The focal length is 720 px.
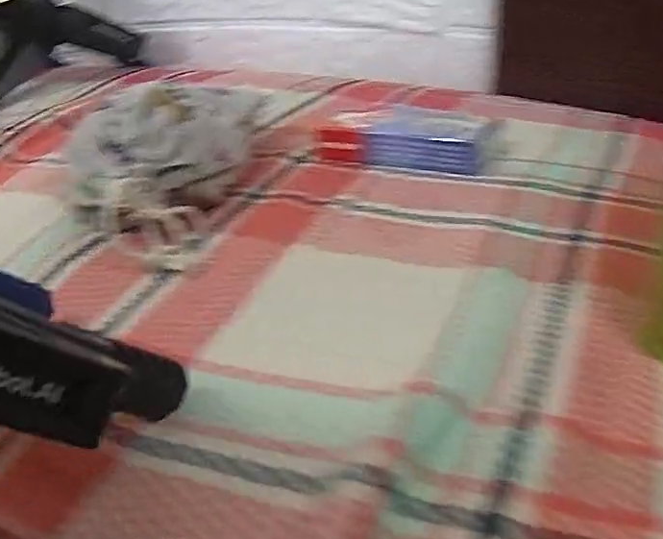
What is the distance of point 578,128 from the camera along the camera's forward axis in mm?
422

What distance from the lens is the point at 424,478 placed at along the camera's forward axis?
17.3cm

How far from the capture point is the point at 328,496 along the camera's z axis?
0.560ft

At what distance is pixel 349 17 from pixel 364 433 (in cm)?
43.5

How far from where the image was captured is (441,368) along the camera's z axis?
21.4 cm

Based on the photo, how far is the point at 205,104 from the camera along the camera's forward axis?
1.022 feet

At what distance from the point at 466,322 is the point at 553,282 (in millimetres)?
43

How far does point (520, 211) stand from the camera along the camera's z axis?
309mm

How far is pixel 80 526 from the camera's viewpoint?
0.542 ft

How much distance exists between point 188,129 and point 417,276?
0.119m

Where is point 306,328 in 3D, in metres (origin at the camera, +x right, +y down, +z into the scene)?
(-0.008, 0.019, 0.238)

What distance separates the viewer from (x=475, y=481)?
171 mm

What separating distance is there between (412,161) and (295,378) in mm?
177

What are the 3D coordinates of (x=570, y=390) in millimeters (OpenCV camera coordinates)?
(70, 34, 201)

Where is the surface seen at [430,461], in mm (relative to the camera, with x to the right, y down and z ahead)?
(26, 49, 179)

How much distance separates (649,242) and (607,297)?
5.4 cm

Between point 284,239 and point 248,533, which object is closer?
point 248,533

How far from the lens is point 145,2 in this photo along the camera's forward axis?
0.612 meters

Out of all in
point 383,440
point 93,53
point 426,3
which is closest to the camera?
point 383,440

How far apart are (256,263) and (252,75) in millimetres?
319

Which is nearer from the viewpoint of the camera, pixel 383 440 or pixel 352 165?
pixel 383 440

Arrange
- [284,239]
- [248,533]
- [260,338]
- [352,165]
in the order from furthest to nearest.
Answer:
[352,165] > [284,239] > [260,338] > [248,533]

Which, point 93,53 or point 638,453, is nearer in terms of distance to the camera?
point 638,453
